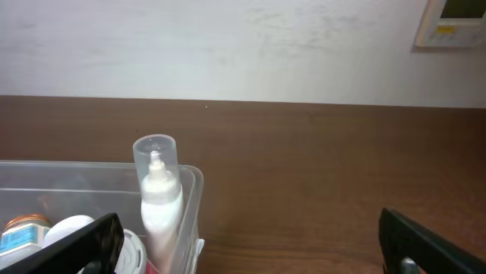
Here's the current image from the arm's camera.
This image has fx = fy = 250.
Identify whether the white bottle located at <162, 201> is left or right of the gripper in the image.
Left
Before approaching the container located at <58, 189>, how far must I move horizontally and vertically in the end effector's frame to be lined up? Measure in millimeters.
Left by 190 millimeters / down by 84 millimeters
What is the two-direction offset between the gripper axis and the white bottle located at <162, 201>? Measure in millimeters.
Left by 59 millimeters / down by 50 millimeters
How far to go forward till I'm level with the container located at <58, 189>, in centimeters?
About 13 centimeters
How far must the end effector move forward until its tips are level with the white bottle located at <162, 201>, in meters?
About 0.08 meters
